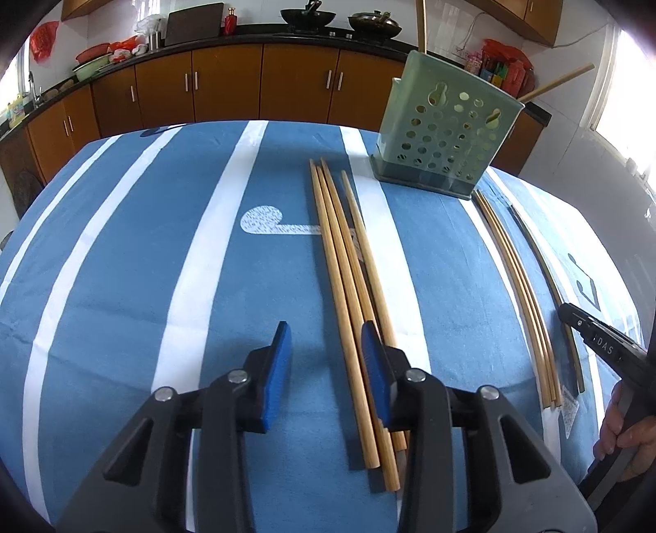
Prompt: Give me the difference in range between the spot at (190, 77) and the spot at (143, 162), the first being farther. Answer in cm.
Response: Approx. 66.8 centimetres

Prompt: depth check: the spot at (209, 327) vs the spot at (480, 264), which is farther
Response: The spot at (480, 264)

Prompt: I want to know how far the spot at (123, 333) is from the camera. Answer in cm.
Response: Approx. 11.5 centimetres

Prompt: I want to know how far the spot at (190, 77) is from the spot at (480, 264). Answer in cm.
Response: Approx. 149.6 centimetres

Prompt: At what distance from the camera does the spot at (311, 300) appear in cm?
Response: Approx. 15.4 centimetres

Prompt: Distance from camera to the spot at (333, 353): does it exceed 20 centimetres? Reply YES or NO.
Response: NO

